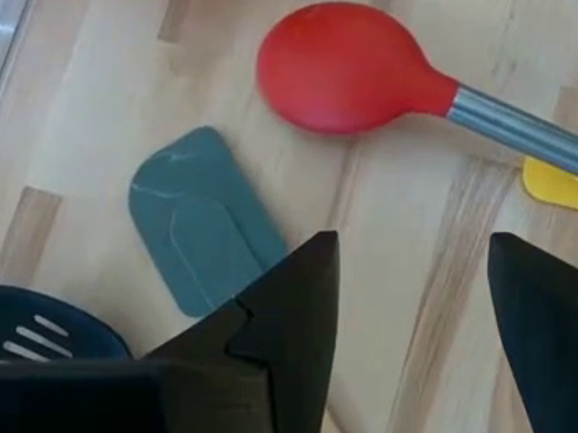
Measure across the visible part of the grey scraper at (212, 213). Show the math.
Physical size ≈ 6.2 cm
Edge pixels: (149, 253), (253, 189)
Size in pixels = √((253 - 149)² + (253 - 189)²) = 122 px
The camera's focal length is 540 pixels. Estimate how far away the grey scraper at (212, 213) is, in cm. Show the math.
Depth = focal length × physical size / size in pixels = 540 × 6.2 / 122 = 27.4 cm
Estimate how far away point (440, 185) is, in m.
0.28
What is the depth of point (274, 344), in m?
0.06
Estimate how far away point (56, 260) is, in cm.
27.7
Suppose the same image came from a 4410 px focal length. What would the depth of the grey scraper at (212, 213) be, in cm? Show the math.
Depth = focal length × physical size / size in pixels = 4410 × 6.2 / 122 = 224.1 cm
